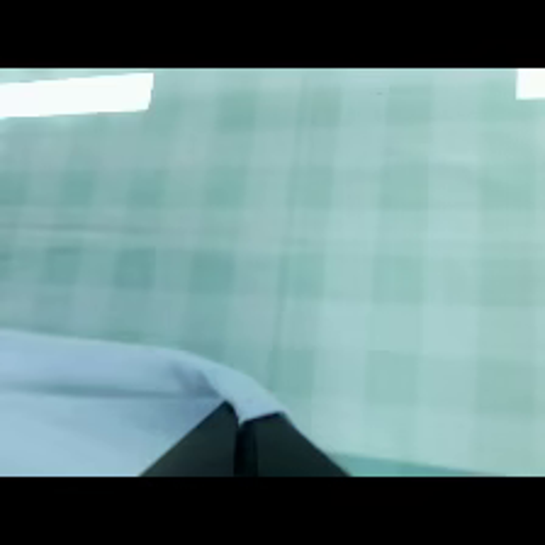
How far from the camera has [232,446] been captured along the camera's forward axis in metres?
0.155

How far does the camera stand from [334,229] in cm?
48.0

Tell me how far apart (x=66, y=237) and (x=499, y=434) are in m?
0.421

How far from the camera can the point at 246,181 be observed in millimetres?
517

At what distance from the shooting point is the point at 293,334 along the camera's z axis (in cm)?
46.7

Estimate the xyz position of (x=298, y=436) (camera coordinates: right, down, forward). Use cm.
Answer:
(1.7, 3.8, 15.7)

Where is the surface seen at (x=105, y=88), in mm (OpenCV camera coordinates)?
(-136, -223, 580)

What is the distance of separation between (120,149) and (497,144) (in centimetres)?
34.8

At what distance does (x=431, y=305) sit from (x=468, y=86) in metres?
0.196

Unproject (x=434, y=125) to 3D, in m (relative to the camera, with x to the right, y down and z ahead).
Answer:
(0.170, -0.153, 0.480)

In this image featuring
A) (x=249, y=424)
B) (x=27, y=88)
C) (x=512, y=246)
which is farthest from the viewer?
(x=27, y=88)

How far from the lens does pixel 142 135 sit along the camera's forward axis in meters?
0.560

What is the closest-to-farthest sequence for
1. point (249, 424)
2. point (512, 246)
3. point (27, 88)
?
1. point (249, 424)
2. point (512, 246)
3. point (27, 88)

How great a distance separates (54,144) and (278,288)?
294 millimetres

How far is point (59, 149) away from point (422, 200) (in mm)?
367

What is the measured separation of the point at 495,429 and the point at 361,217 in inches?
7.74

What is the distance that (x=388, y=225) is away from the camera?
46.8cm

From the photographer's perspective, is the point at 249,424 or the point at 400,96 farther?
the point at 400,96

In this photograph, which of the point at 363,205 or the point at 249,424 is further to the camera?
the point at 363,205

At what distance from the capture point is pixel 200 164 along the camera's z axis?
53.5 centimetres

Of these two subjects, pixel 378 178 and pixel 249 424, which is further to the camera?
pixel 378 178

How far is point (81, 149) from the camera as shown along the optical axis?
57.6 centimetres

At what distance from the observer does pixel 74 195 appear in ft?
1.852
